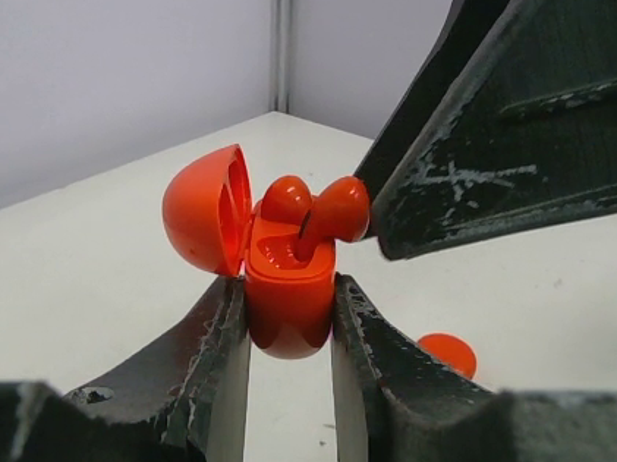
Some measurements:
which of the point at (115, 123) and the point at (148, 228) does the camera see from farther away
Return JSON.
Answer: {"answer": "point at (115, 123)"}
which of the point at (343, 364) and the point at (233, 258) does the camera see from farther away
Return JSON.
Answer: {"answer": "point at (233, 258)"}
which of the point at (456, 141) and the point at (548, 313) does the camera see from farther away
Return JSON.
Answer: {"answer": "point at (548, 313)"}
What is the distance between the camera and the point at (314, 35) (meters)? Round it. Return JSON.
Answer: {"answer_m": 0.92}
